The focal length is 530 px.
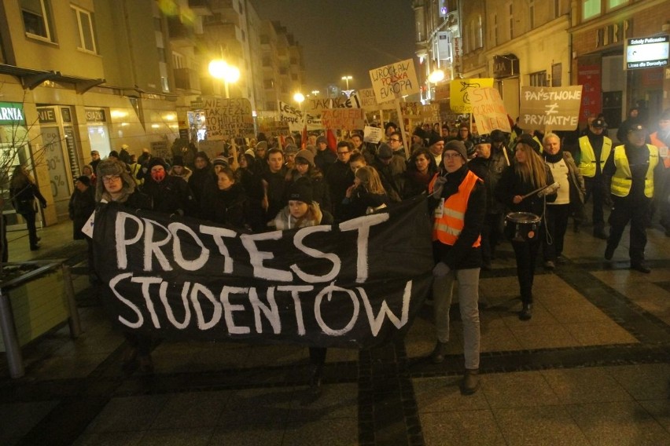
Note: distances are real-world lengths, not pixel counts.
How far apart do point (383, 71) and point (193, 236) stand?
7.69 m

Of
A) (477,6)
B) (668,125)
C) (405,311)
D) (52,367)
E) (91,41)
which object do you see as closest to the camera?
(405,311)

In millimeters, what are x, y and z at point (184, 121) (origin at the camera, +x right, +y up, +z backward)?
(-9259, 6261, -32312)

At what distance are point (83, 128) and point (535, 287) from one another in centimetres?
1501

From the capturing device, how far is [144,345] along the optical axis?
485cm

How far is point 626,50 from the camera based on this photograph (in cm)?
1488

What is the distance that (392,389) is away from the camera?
4.30 m

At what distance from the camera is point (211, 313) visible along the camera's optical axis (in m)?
4.30

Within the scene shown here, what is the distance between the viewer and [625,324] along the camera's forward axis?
5.23 meters

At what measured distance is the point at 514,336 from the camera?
5.14 m

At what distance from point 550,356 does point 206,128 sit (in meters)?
9.42

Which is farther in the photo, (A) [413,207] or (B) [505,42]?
(B) [505,42]

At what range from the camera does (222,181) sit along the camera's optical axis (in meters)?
5.97

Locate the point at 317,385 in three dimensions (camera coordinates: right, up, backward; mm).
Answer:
(-146, -1340, -4336)

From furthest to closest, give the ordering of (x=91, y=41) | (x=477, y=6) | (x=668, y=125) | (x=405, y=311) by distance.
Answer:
(x=477, y=6) > (x=91, y=41) > (x=668, y=125) > (x=405, y=311)

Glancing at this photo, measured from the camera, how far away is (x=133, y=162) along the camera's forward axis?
14547 mm

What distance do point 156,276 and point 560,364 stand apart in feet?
11.5

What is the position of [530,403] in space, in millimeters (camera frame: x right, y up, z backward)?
(1455, -1350, -3914)

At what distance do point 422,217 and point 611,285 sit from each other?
358 cm

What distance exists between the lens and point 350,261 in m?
4.12

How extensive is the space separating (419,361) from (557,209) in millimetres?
3365

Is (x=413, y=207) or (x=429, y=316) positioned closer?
(x=413, y=207)

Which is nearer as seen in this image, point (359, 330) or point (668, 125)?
point (359, 330)
